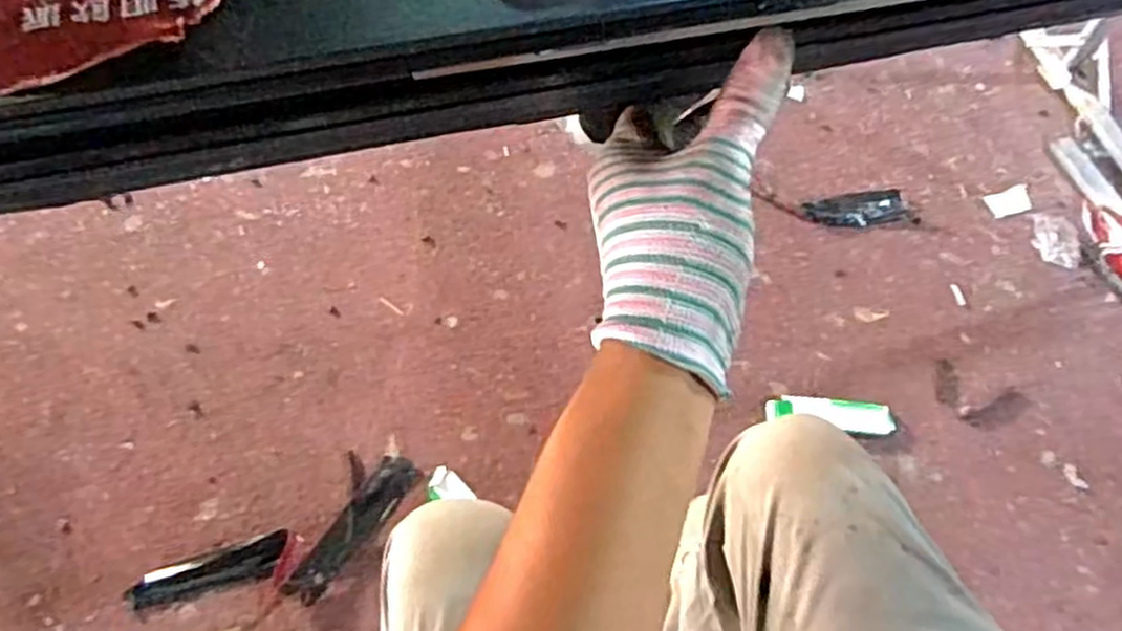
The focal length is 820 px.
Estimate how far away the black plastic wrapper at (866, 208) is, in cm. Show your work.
Edges: (803, 215), (907, 204)
Actual size ≈ 18.4 cm
Size in the image = √((907 − 803)² + (215 − 204)²) = 105 px
Depth = focal length × actual size ÷ size in the image = 820 × 18.4 ÷ 105 = 143.7 cm
